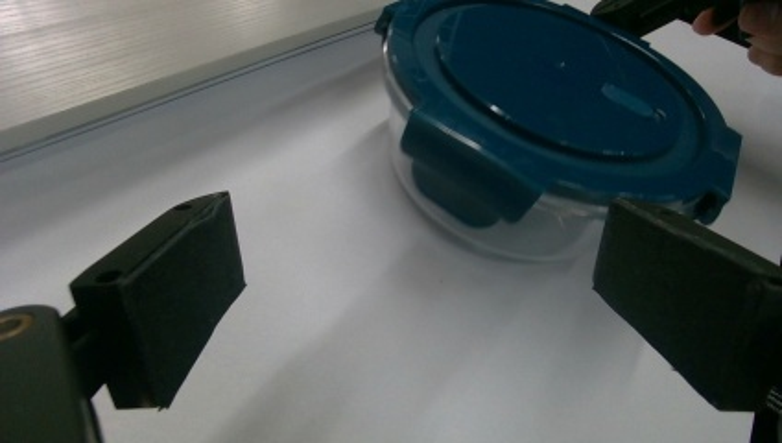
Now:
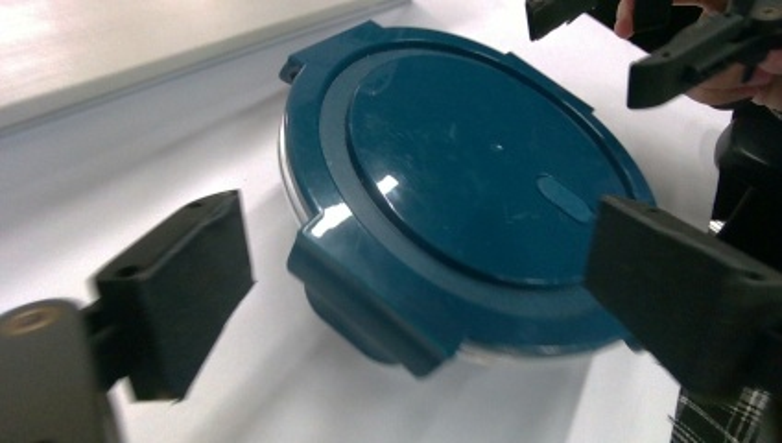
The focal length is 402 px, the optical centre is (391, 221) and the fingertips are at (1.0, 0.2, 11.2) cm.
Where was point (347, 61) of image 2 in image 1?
[427, 13]
